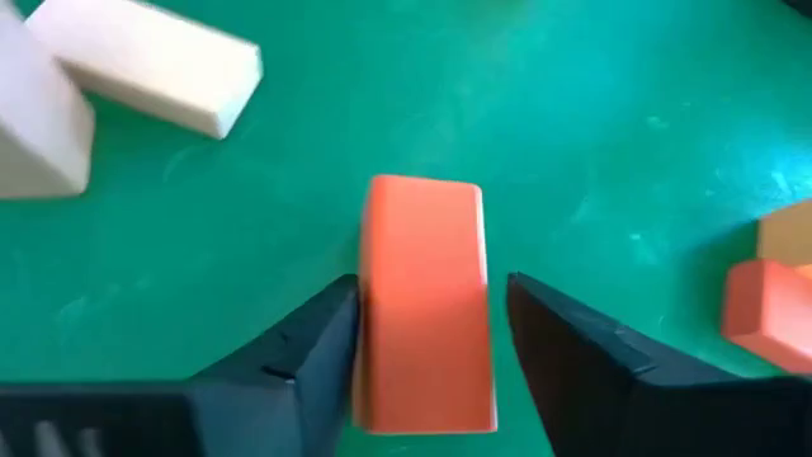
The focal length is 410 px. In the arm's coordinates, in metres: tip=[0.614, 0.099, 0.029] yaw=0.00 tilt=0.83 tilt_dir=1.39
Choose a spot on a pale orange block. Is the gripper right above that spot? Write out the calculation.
Pale orange block: at (784, 226)
Spot straight below the gripper: (443, 295)
Offset right in the image ≈ 0.132 m
Offset up in the image ≈ 0.035 m
Image right, in the arm's axes = (cos(yaw), sin(yaw)) = (cos(0.00), sin(0.00)) = (1.000, 0.000)
Image up, in the arm's axes = (-sin(yaw), cos(yaw)) = (0.000, 1.000)
Move = offset right × image right + offset up × image up = 0.132 × (1.000, 0.000) + 0.035 × (0.000, 1.000) = (0.132, 0.035) m
New position = tip + move = (0.614, 0.099) + (0.132, 0.035) = (0.746, 0.134) m
Distance to move = √(0.132² + 0.035²) = 0.137 m
Lined up (within 0.02 m)? 0.137 ≥ 0.02, so no
